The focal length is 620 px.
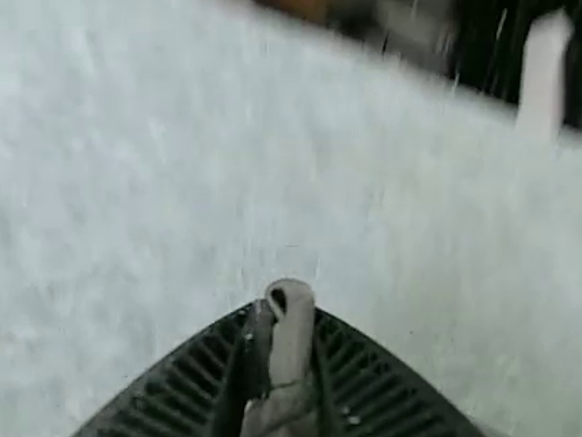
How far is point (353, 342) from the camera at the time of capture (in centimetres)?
11.6

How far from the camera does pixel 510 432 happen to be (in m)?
0.345

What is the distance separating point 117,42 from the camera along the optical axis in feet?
1.292

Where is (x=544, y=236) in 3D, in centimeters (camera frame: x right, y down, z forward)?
(16.6, 1.2, 40.1)

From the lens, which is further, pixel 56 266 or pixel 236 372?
pixel 56 266

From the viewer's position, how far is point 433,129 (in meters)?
0.418

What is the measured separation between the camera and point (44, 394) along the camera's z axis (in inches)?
12.20

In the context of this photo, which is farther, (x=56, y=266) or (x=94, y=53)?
(x=94, y=53)

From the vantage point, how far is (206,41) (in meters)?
0.407

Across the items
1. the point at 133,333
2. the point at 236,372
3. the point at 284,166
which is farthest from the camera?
the point at 284,166

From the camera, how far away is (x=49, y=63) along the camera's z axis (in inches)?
14.92

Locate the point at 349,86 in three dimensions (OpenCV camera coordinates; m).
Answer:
(0.039, -0.089, 0.416)

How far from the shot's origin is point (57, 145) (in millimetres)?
359

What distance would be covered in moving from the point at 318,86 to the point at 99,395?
23.2 centimetres

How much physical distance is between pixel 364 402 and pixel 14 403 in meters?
0.261

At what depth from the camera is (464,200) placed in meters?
0.400

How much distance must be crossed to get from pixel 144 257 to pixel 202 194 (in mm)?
50

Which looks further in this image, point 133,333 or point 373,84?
point 373,84

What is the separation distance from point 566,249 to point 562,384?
8.9 centimetres

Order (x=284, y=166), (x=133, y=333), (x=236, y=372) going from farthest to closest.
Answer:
(x=284, y=166)
(x=133, y=333)
(x=236, y=372)

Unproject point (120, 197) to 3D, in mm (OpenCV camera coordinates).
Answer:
(-97, -12, 353)

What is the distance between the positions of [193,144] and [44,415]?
6.63 inches

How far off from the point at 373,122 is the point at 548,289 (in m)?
0.154
